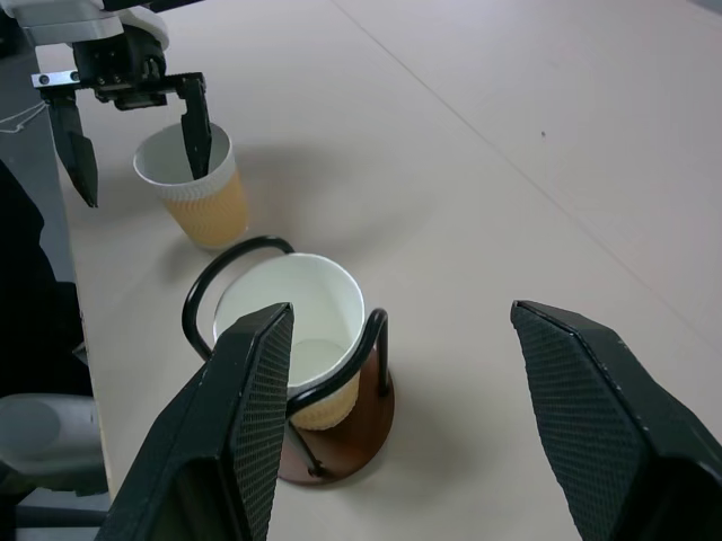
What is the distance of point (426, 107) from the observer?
0.461 m

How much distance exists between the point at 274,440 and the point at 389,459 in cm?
21.3

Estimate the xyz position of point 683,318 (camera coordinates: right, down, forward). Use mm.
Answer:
(236, 34, 318)

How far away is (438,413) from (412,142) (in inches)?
10.24

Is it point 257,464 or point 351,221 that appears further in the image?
point 351,221

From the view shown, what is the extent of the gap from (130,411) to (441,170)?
0.317 m

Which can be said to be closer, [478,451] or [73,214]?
[478,451]

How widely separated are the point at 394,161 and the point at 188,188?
19.4 centimetres

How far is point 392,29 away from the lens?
54.7cm

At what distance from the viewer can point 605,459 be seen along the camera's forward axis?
0.067 m

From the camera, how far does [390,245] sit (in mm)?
364

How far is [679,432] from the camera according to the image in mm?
60

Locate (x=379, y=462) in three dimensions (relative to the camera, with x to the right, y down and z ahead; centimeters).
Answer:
(1.5, 11.7, 27.3)

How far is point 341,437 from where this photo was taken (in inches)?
10.68

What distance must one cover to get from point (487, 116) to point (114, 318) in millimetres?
389

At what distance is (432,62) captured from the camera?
0.506 metres

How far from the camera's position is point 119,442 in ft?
0.946

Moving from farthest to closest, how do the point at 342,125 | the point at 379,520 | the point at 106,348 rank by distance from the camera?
1. the point at 342,125
2. the point at 106,348
3. the point at 379,520

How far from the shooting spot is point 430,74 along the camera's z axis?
0.494 metres

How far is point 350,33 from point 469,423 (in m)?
0.476

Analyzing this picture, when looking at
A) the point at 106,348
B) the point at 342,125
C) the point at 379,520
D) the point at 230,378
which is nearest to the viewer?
the point at 230,378

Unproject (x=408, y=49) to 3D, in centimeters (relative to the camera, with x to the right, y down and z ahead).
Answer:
(6.3, -26.3, 52.3)
